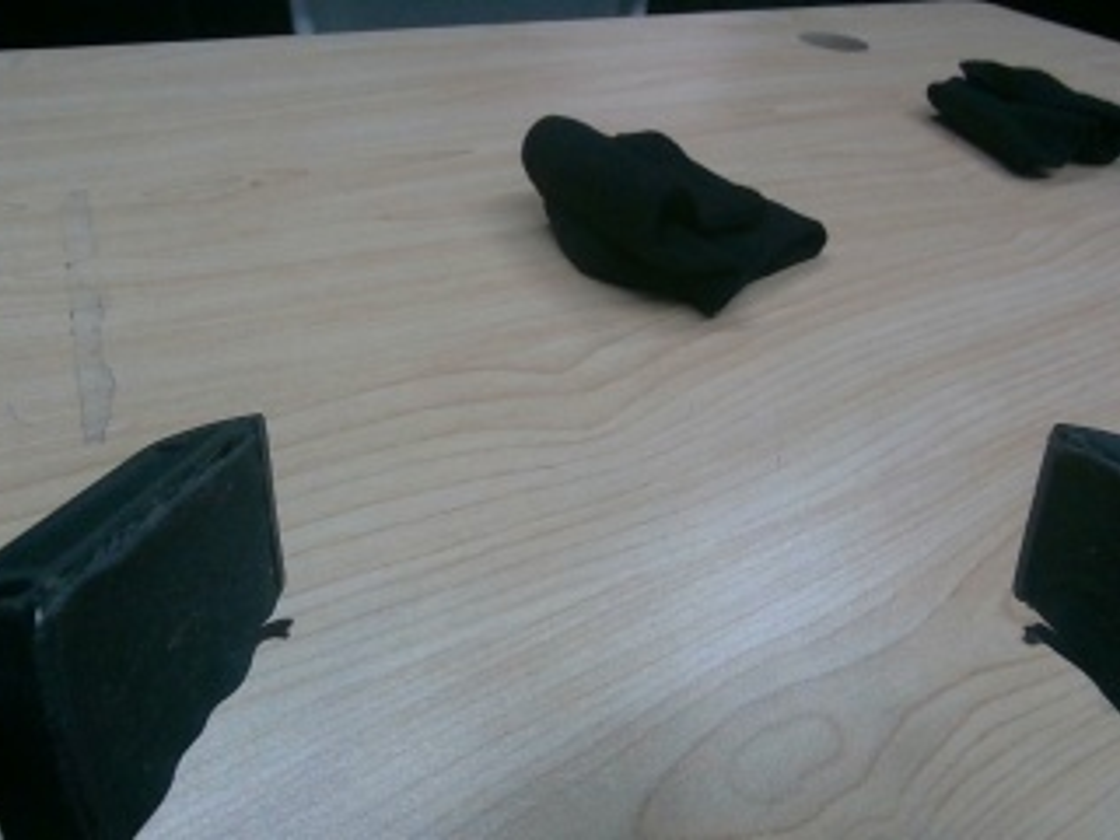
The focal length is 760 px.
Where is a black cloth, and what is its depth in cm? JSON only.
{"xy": [666, 232], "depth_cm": 24.3}
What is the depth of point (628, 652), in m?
0.15
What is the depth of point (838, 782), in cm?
13.7
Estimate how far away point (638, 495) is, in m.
0.19
